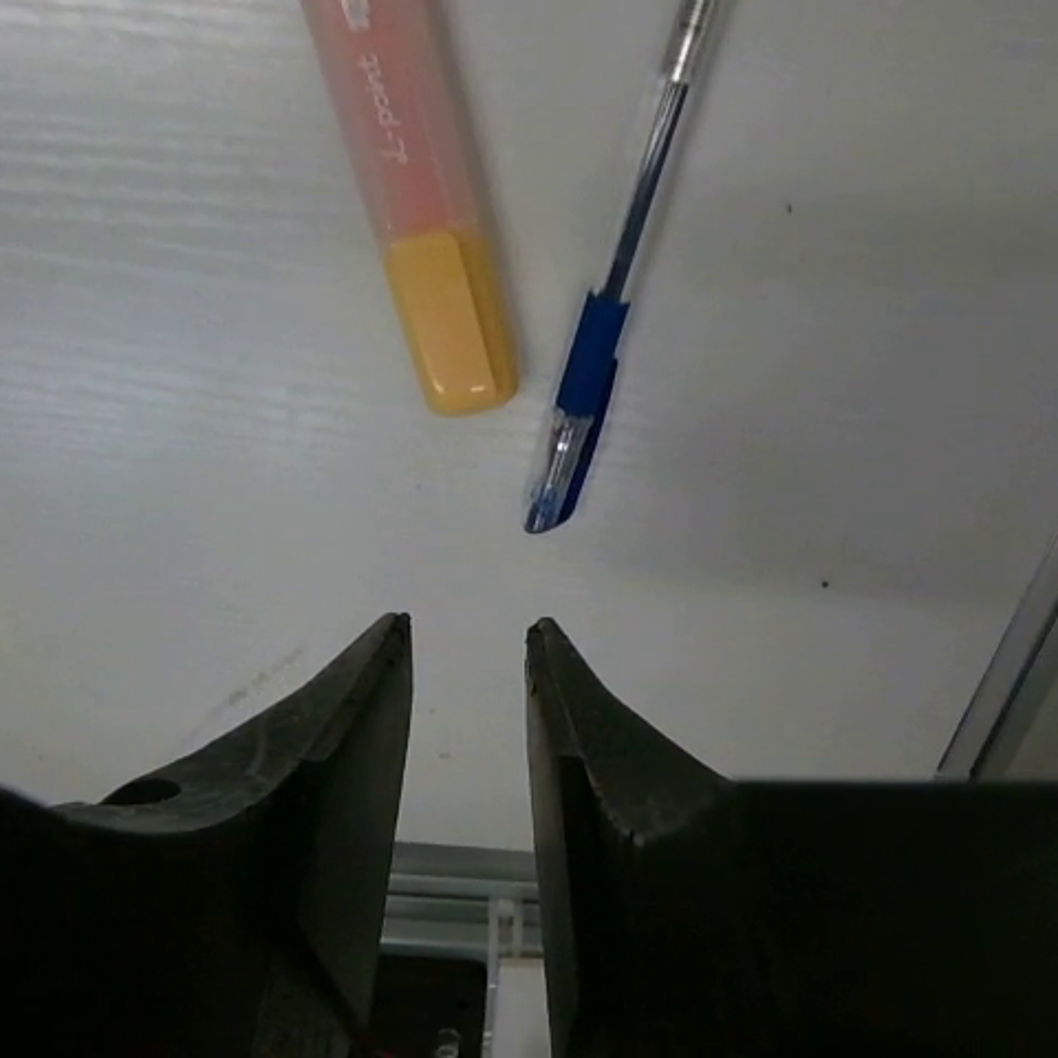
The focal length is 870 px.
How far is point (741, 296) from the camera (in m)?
0.205
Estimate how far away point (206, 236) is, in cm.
20.0
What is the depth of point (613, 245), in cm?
19.9
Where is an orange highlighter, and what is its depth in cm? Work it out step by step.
Location: (380, 56)
Opposite edges: (369, 213), (476, 180)
Apparent span = sqrt((476 - 369)^2 + (213 - 180)^2) = 112 px
Actual span ≈ 2.4 cm
Depth = focal length * actual span / apparent span = 870 * 2.4 / 112 = 18.6 cm
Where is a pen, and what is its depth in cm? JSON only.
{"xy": [591, 373], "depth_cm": 20.8}
